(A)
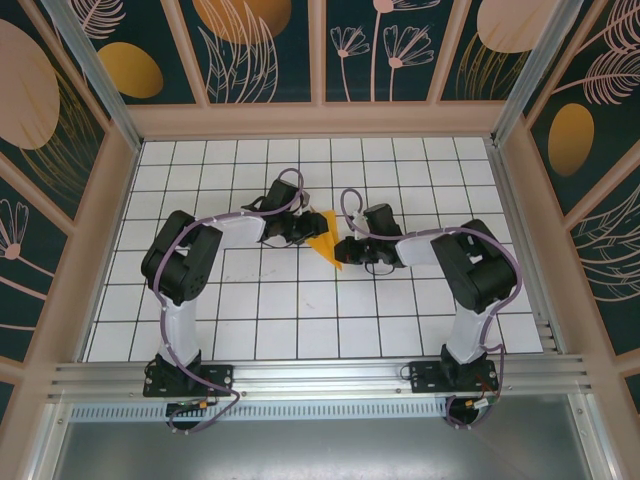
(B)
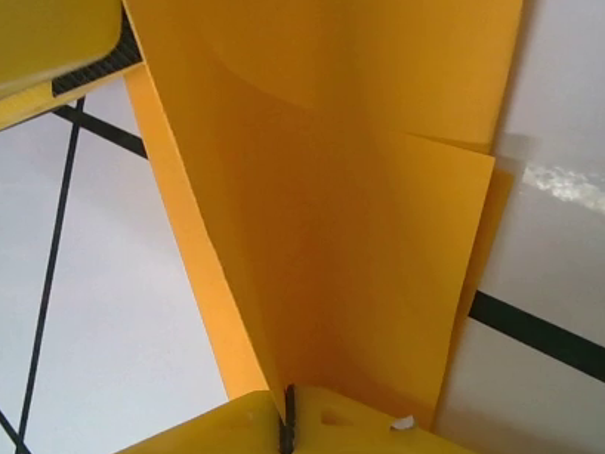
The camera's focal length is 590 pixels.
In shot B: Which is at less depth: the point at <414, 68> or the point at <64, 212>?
the point at <414, 68>
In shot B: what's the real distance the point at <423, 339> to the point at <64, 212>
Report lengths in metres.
approx. 0.110 m
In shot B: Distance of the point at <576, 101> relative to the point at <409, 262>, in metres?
approx. 0.030 m
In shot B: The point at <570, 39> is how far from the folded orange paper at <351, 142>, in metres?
approx. 0.032 m
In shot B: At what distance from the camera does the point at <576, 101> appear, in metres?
approx. 0.073 m
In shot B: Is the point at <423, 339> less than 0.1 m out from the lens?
yep
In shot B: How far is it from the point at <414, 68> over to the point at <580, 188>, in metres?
approx. 0.027 m
